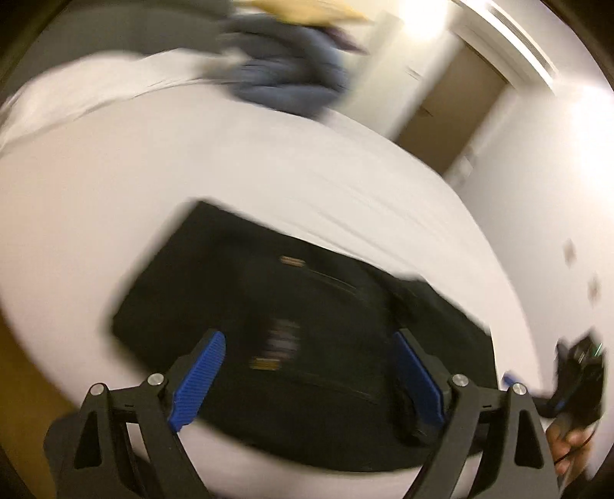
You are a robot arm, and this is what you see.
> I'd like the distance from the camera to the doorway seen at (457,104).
2.035 m
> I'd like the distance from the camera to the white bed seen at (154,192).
0.265 m
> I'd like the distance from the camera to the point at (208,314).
0.179 m
